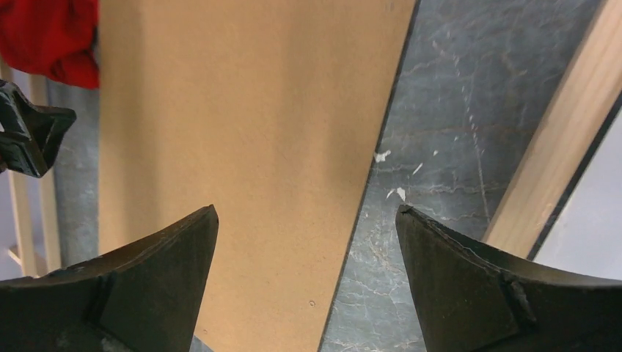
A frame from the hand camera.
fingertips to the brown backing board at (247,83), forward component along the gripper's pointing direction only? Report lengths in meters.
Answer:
~0.117 m
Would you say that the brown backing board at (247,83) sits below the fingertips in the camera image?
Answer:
No
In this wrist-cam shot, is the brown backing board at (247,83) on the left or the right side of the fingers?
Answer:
Left
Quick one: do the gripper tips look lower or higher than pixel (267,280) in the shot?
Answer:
Higher
